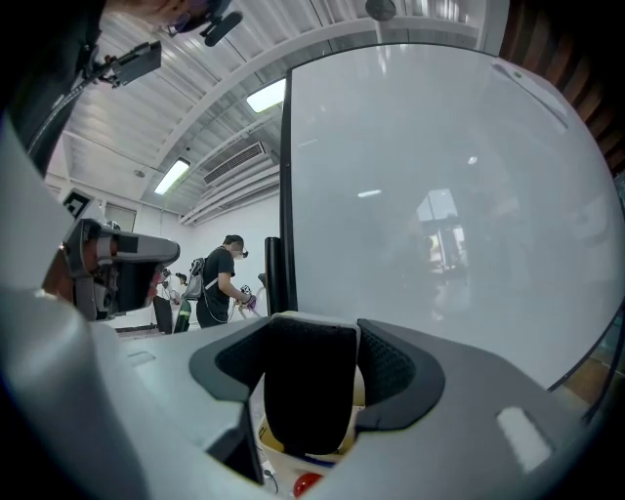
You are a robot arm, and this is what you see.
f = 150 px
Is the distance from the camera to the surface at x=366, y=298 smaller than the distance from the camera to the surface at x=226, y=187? Yes.
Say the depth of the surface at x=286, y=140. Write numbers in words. Twenty-three centimetres.
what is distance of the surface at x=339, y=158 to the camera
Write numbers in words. Eighteen centimetres.
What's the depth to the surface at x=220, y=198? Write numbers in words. Two hundred forty-three centimetres.
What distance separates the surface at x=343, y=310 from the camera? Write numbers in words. Sixteen centimetres.
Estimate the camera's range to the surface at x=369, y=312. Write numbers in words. Fifteen centimetres.
